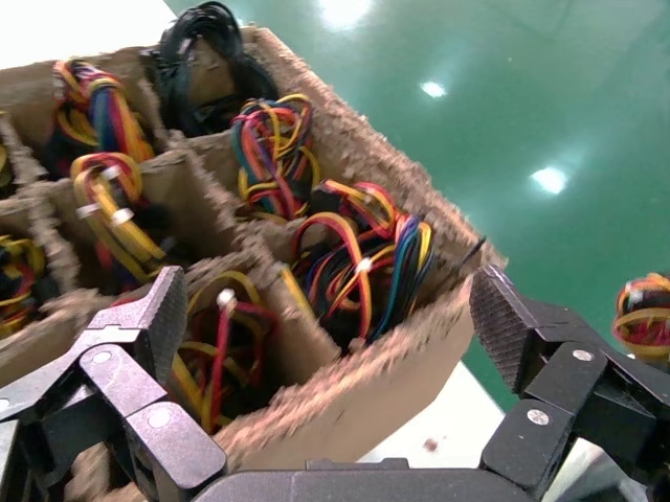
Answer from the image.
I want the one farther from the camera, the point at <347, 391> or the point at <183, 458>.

The farther one is the point at <347, 391>.

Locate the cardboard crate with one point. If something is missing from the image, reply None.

<374, 404>

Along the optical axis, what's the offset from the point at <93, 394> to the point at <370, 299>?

Around 0.143 m deeper.

